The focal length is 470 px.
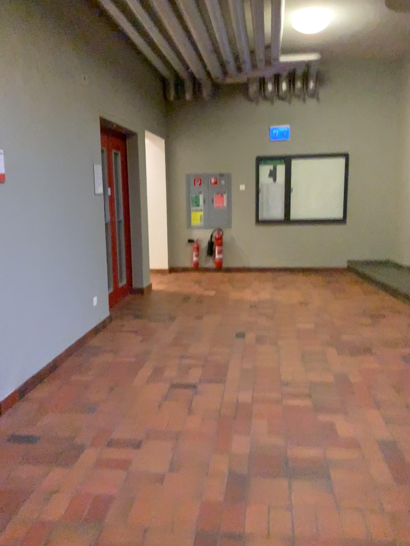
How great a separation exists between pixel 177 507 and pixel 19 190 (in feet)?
7.40

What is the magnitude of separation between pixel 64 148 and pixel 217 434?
8.57 ft

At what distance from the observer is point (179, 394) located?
3431 millimetres

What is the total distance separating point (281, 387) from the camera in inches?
139

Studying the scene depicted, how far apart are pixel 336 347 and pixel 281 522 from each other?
8.39ft

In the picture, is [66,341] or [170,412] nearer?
[170,412]

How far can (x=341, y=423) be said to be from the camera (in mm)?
2972

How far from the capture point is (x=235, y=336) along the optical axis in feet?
15.8

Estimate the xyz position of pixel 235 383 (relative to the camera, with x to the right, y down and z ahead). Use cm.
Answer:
(23, 84, 363)

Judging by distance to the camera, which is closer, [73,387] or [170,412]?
[170,412]

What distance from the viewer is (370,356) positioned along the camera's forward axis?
4.20 m

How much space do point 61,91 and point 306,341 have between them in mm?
3170

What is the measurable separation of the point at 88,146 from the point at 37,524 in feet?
11.2

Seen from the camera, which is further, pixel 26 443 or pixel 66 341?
pixel 66 341

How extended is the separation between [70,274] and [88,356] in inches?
29.2

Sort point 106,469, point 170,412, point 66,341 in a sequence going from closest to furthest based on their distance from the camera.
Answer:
point 106,469
point 170,412
point 66,341

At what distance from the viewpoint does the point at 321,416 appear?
3062 mm

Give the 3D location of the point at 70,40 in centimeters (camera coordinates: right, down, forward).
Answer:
(-116, -202, 406)

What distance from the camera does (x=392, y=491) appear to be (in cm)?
230

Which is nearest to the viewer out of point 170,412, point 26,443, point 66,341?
point 26,443

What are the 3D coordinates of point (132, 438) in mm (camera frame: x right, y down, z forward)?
(-425, 981, 2814)

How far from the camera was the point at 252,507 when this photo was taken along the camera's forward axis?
2.18 m

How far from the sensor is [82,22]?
426 cm
